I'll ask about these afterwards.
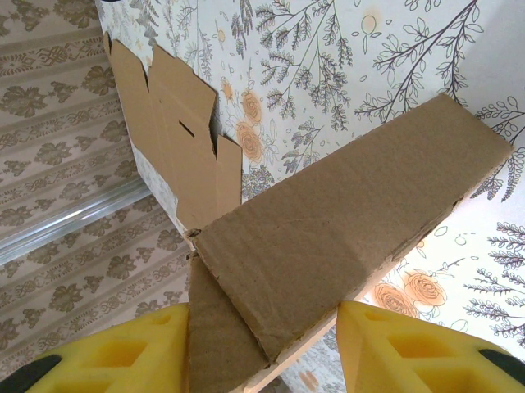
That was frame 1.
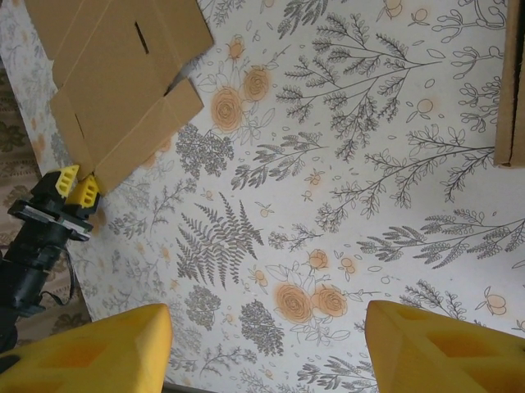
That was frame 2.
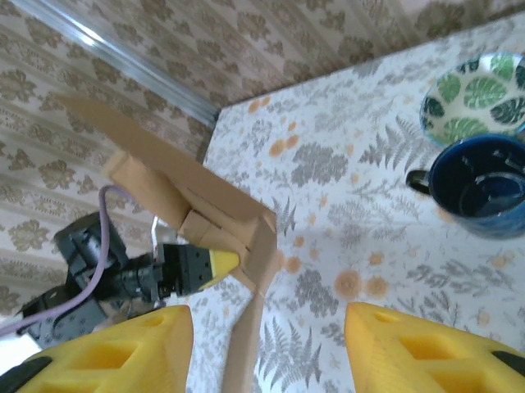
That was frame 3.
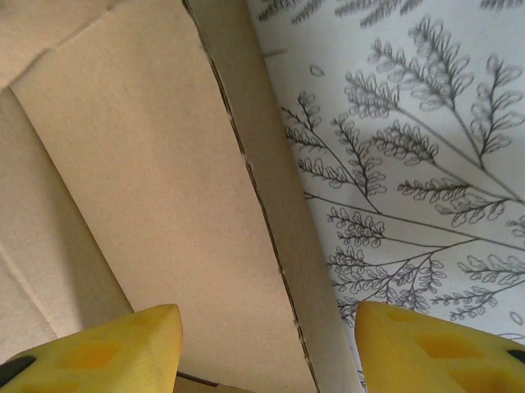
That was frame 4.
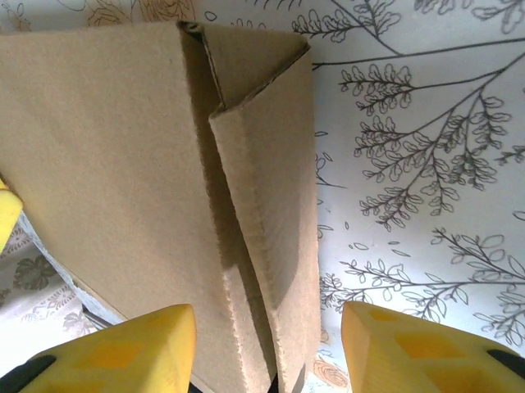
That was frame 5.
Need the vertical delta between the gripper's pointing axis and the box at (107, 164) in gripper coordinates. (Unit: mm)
Up 39 mm.
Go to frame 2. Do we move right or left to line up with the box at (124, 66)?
Left.
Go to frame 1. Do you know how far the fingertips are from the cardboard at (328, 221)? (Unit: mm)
34 mm.
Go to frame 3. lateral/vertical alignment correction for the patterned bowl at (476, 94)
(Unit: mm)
Right 267 mm, up 20 mm.
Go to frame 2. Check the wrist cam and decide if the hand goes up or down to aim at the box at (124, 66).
Up.
